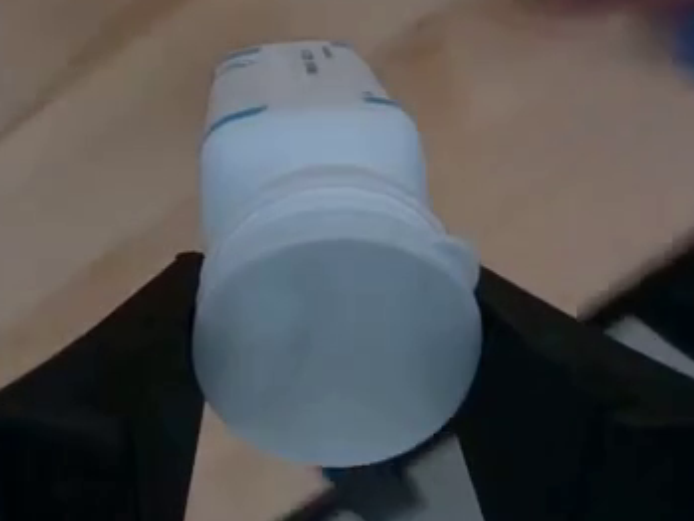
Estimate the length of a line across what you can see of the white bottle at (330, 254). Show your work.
Physical size ≈ 3.4 cm
Edge pixels: (207, 254), (472, 254)
Apparent size = 472 - 207 = 265 px
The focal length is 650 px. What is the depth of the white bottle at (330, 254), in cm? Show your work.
Distance = focal length · physical size / apparent size = 650 · 3.4 / 265 = 8.3 cm
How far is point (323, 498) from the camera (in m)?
0.283
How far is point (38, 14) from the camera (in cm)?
16.8
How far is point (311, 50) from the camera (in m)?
0.137
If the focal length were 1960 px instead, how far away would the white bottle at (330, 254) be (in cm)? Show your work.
Distance = focal length · physical size / apparent size = 1960 · 3.4 / 265 = 25.1 cm
